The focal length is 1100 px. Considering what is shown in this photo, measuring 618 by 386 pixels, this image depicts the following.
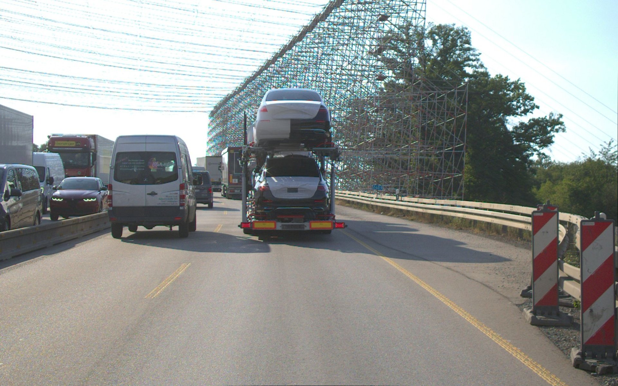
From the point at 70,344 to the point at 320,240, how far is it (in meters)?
17.0

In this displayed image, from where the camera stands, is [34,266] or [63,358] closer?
[63,358]

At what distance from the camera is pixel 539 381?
27.8 ft

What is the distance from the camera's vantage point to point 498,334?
36.2 ft

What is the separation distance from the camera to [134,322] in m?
11.6

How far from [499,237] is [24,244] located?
515 inches

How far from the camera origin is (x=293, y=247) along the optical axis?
24.5 meters

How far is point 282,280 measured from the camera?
1658 centimetres

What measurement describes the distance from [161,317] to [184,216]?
1490 centimetres

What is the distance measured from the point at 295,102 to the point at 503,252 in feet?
20.2

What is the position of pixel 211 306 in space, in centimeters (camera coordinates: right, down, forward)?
(-113, 139, 1316)

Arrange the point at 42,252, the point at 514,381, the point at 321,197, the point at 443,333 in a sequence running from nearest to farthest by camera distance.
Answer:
the point at 514,381 → the point at 443,333 → the point at 42,252 → the point at 321,197

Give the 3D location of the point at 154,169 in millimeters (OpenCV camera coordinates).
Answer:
(-3715, -487, 26964)

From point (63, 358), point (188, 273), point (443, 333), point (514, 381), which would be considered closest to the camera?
point (514, 381)

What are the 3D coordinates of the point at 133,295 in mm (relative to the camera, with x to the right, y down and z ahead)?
(-2237, 1358, 14197)

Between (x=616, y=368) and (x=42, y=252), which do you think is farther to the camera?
(x=42, y=252)

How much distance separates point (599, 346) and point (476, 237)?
796 inches

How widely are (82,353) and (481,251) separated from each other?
1512 centimetres

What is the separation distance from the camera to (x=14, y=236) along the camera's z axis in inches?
784

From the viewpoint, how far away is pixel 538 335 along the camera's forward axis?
1099 cm

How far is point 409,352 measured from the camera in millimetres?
9858

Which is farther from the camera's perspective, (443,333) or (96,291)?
(96,291)

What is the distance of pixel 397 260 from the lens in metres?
20.8
